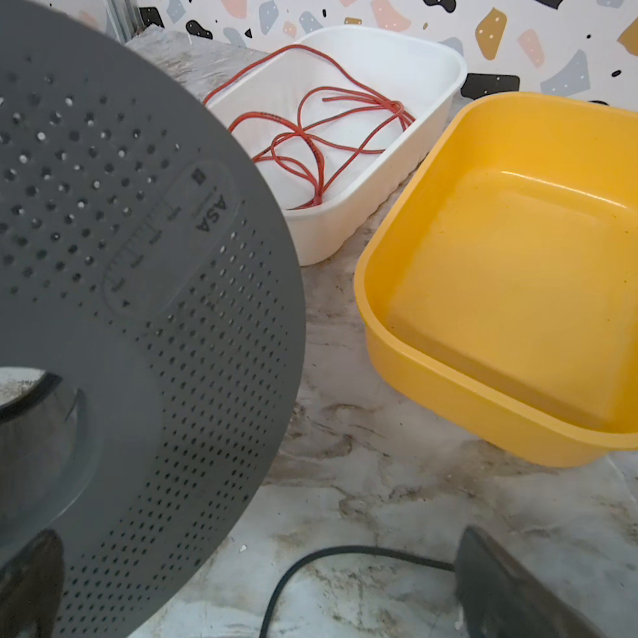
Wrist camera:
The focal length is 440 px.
Is a leftward sweep from the image centre the one that risks meeting the dark grey perforated spool at column 12, row 154?
Answer:
yes
Which side edge of the frame is the white tub at column 415, row 71 farthest from: right or left?
Answer:
left
